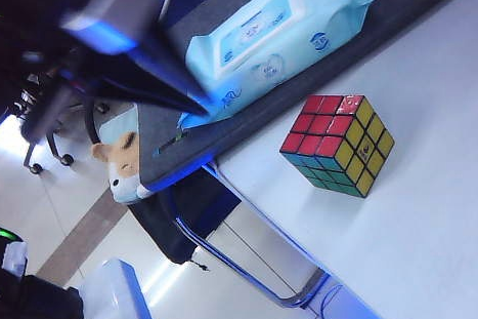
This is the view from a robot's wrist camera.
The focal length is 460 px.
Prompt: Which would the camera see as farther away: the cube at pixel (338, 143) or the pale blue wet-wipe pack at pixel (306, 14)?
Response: The pale blue wet-wipe pack is deeper.

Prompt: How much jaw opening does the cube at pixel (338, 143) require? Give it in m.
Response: 0.079 meters wide.

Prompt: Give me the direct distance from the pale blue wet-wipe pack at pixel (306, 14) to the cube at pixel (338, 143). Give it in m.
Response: It's about 0.168 meters.

